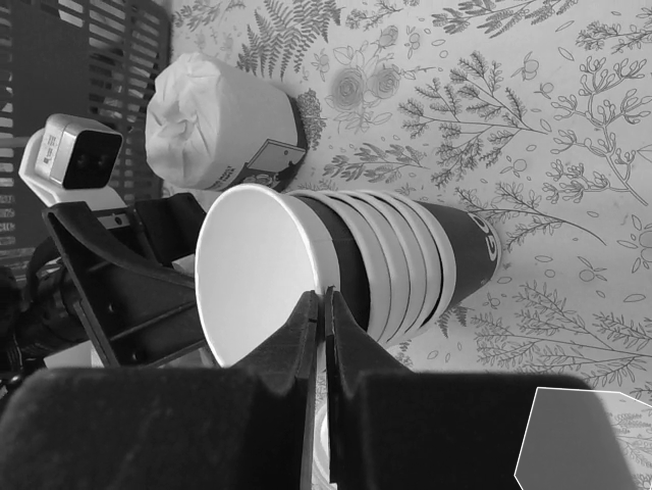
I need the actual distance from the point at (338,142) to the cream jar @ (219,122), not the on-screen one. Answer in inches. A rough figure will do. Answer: The distance of the point at (338,142) from the cream jar @ (219,122) is about 5 inches.
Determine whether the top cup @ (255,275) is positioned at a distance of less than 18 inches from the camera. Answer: Yes
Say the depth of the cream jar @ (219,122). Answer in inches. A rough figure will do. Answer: Measured from the camera, the cream jar @ (219,122) is 13 inches away.
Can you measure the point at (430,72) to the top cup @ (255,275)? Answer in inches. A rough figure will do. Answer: distance from the point at (430,72) to the top cup @ (255,275) is roughly 9 inches
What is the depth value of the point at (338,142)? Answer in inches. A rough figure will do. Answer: The camera's distance to the point at (338,142) comes out to 15 inches.
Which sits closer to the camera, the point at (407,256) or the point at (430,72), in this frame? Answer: In the comparison between the point at (407,256) and the point at (430,72), the closer to the camera is the point at (407,256).
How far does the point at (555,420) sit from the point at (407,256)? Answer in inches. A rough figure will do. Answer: From the point at (407,256) to the point at (555,420) it is 6 inches.
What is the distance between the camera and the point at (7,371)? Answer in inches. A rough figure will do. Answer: By my estimate, the point at (7,371) is 11 inches from the camera.
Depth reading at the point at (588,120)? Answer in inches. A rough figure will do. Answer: In camera coordinates, the point at (588,120) has a depth of 10 inches.
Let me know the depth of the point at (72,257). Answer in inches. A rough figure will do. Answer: The point at (72,257) lies at roughly 8 inches from the camera.
